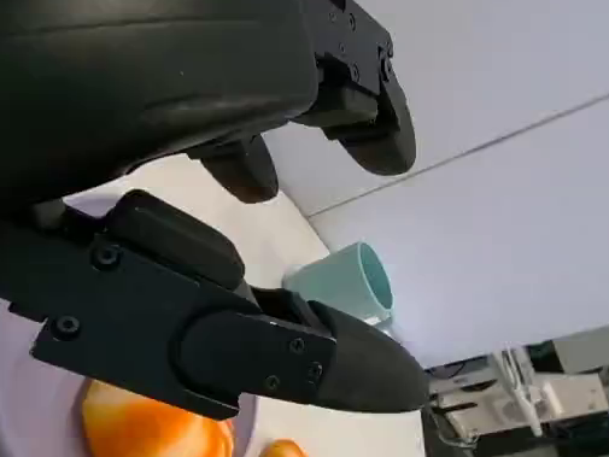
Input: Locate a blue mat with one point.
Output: This image doesn't seem to have a blue mat in it.
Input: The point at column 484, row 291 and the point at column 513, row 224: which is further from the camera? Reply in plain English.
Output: The point at column 484, row 291 is the farther one.
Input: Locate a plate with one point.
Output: column 17, row 414
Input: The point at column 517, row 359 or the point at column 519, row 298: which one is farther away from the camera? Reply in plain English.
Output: Farther: the point at column 517, row 359
